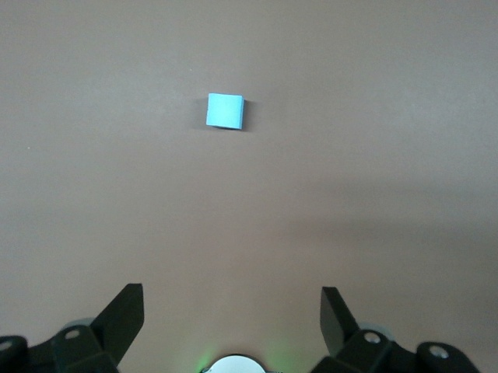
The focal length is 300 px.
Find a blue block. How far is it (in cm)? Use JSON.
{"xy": [226, 108], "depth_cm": 54.8}
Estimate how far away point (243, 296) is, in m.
0.674
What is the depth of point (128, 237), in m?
0.660
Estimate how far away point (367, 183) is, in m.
0.622
